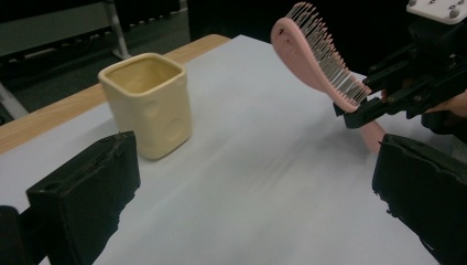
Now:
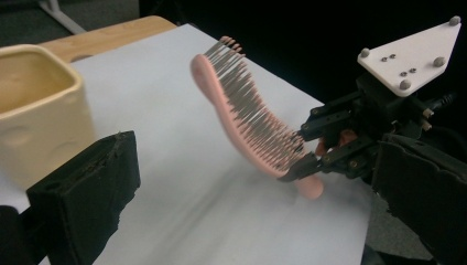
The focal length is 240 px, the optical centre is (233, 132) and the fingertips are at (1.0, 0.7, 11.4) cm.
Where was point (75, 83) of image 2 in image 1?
[181, 71]
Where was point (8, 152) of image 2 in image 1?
[145, 123]
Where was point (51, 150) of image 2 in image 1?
[167, 124]
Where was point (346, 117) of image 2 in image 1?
[404, 65]
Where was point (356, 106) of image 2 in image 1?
[412, 53]
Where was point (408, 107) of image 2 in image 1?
[463, 36]
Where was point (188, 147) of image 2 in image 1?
[261, 124]
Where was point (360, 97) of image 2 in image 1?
[416, 46]
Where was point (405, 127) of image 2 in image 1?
[466, 58]
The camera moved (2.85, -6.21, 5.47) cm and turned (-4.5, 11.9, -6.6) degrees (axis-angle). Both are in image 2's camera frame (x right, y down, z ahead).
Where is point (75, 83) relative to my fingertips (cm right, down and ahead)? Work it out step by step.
Match in image 1: (181, 71)
Lens distortion: small
With the camera's turn undone = (181, 71) rotated by (4.5, -11.9, 6.6) degrees = (133, 36)
Shift in x = 133 - 75 = 58 px
Pixels from centre = 133 - 233 = -100 px
Depth = (focal length · move right - pixels from centre · move ahead) / shift = (240 · 2.85 - (-100) · 5.47) / 58 = (684 - (-547)) / 58 = 1231 / 58 = 21.2 cm
Right of the camera ≈ -14.1 cm
Down from the camera ≈ -4.4 cm
From the fingertips = (right, down, depth) - fingertips = (-14.1, -4.4, 21.2) - (1.0, 0.7, 11.4) = (-15.1, -5.1, 9.8) cm
If I closed now, would that point be between the fingertips? no
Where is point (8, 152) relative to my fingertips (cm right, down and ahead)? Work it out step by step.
Match in image 1: (145, 123)
Lens distortion: small
With the camera's turn undone = (145, 123) rotated by (4.5, -11.9, 6.6) degrees = (85, 88)
Shift in x = 85 - 8 = 77 px
Pixels from centre = 85 - 233 = -148 px
Depth = (focal length · move right - pixels from centre · move ahead) / shift = (240 · 2.85 - (-148) · 5.47) / 77 = (684 - (-809.56)) / 77 = 1493.56 / 77 = 19.4 cm
Right of the camera ≈ -18.4 cm
Down from the camera ≈ 1.6 cm
From the fingertips = (right, down, depth) - fingertips = (-18.4, 1.6, 19.4) - (1.0, 0.7, 11.4) = (-19.4, 0.9, 8.0) cm
If I closed now, would that point be between the fingertips? no
